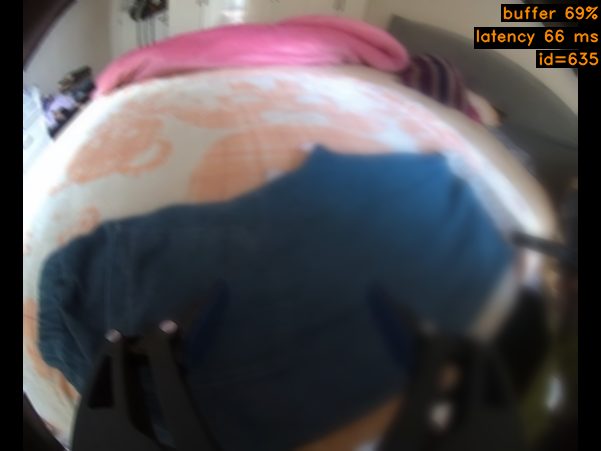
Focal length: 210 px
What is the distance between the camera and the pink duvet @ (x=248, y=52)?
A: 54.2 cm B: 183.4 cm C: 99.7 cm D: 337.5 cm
A
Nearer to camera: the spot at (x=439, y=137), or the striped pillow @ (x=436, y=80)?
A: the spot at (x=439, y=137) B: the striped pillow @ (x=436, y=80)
A
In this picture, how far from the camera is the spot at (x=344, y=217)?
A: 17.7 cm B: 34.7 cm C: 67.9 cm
A
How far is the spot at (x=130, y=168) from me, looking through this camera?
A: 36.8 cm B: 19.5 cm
B
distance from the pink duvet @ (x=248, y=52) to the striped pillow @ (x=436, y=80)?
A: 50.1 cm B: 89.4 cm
B
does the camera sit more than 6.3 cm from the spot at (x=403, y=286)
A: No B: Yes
B
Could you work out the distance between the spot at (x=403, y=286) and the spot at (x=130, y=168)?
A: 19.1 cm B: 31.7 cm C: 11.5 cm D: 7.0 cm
B
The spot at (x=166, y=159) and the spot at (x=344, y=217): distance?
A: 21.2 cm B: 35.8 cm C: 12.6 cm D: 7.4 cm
A
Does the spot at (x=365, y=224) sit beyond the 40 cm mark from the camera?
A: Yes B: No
B
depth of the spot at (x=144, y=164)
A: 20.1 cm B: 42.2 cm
A
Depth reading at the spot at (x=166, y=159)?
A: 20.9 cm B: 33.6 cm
A
